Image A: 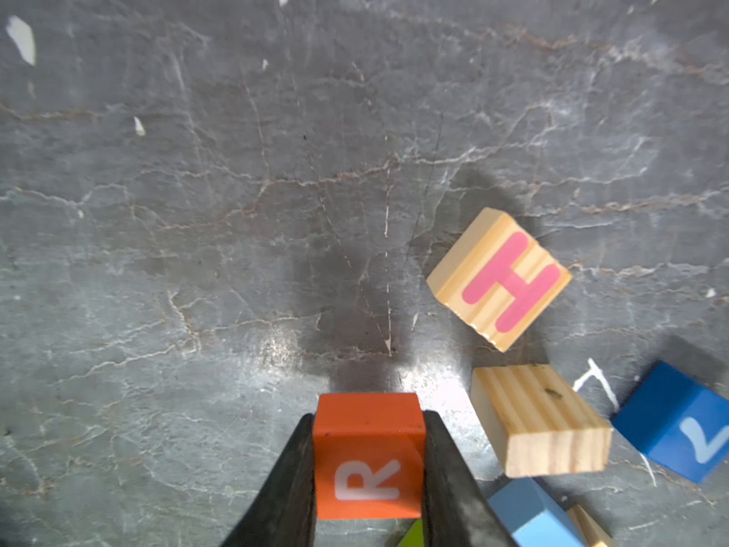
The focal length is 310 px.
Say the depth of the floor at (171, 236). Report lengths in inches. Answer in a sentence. The camera is separated from the floor at (171, 236) by 3.9 inches.
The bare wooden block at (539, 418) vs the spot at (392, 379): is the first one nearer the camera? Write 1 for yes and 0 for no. 1
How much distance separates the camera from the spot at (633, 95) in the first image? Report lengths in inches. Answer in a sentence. By my estimate, the spot at (633, 95) in the first image is 3.5 inches from the camera.
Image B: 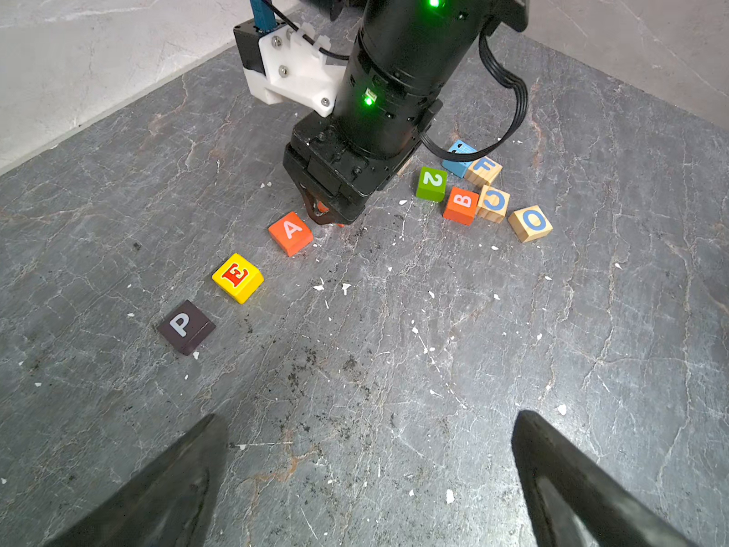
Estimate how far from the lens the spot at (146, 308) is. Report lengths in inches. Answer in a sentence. The camera sees the spot at (146, 308) at a depth of 10.6 inches.
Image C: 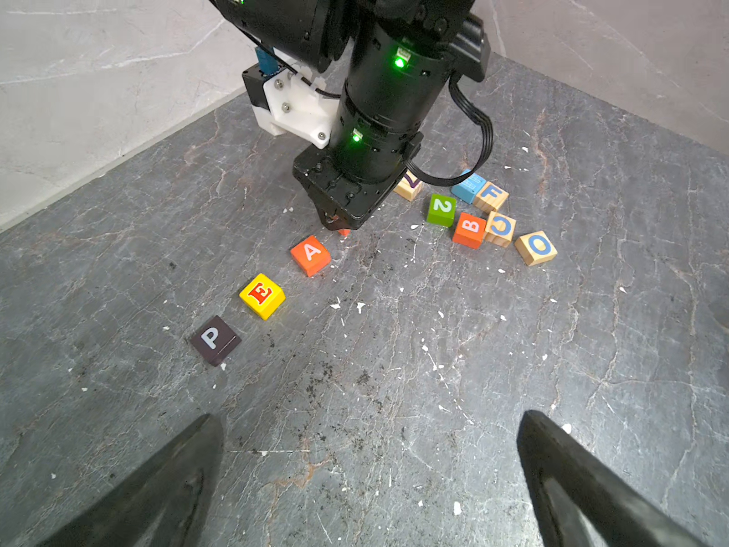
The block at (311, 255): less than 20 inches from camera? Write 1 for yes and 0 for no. 1
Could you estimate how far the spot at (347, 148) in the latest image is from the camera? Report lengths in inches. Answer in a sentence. The depth of the spot at (347, 148) in the latest image is 8.2 inches.
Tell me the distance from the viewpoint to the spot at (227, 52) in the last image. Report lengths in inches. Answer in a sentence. The z-distance from the camera to the spot at (227, 52) in the last image is 17.6 inches.
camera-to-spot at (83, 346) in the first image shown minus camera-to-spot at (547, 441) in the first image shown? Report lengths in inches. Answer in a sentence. The difference in camera distance, the spot at (83, 346) in the first image shown minus the spot at (547, 441) in the first image shown, is 0.9 inches.
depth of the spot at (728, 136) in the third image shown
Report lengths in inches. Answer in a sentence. The camera is separated from the spot at (728, 136) in the third image shown by 17.3 inches.
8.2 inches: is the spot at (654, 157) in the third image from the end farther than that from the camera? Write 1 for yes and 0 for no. 0
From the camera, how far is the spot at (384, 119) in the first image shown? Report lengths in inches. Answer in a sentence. Seen from the camera, the spot at (384, 119) in the first image shown lies at a depth of 3.5 inches.
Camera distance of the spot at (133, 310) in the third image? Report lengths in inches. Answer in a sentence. The spot at (133, 310) in the third image appears at a camera distance of 11.8 inches.
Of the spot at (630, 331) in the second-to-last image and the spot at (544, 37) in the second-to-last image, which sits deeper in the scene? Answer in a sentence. Between the spot at (630, 331) in the second-to-last image and the spot at (544, 37) in the second-to-last image, the object deeper in the scene is the spot at (544, 37) in the second-to-last image.
